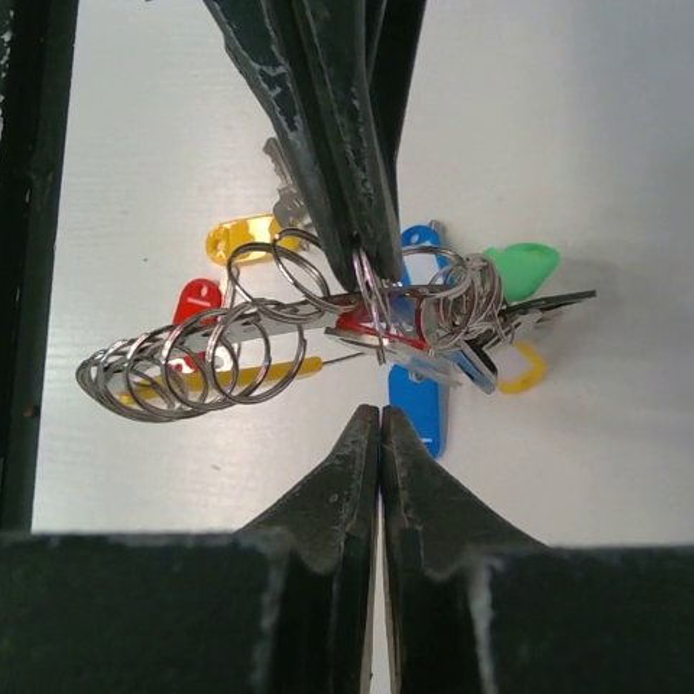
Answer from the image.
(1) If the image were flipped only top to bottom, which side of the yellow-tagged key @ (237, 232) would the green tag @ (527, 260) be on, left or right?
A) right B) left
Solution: A)
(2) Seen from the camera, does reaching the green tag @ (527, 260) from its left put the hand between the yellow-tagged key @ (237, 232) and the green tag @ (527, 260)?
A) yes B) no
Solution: A)
